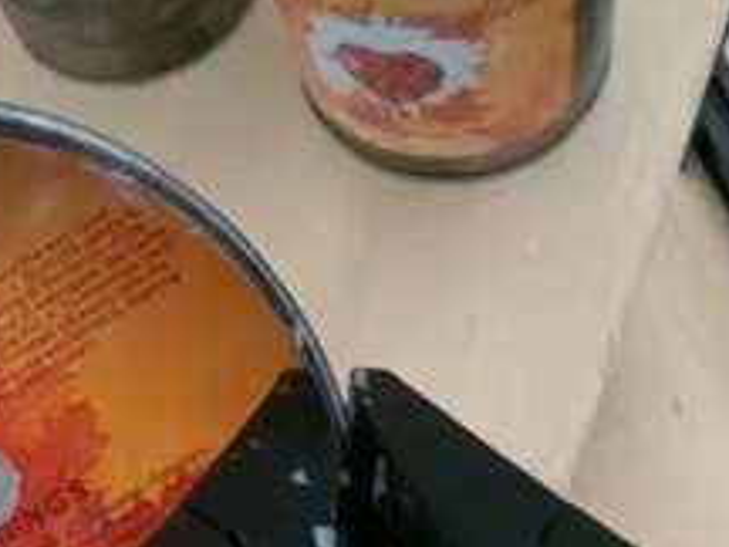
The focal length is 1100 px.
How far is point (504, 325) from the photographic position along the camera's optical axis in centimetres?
25.3

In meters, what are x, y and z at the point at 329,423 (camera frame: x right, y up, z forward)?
(-0.003, -0.012, 0.092)

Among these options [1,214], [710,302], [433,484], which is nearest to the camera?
[433,484]

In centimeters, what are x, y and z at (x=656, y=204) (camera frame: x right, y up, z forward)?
(6.6, 1.6, 26.0)

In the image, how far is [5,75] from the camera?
0.958ft

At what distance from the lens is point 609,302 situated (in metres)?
0.252

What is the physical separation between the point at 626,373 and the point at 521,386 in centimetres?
15.7

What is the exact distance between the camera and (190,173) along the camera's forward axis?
0.901ft

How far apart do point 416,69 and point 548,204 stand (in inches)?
2.35

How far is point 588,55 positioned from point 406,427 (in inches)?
6.68

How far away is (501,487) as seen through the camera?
7.9 centimetres

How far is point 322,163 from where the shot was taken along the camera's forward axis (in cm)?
27.2

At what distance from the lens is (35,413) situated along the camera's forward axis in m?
0.119

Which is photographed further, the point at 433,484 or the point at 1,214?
the point at 1,214

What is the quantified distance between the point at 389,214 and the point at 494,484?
0.188 m

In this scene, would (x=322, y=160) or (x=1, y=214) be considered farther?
(x=322, y=160)

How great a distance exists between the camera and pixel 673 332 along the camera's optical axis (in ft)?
1.306

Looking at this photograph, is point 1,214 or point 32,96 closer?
point 1,214

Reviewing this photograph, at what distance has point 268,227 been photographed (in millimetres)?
267

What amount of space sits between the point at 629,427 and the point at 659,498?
25 millimetres

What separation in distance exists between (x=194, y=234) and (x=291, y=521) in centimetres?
5.1

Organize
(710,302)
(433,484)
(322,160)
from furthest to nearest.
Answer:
(710,302)
(322,160)
(433,484)

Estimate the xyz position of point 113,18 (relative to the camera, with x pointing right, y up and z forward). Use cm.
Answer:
(-6.2, 6.2, 25.9)
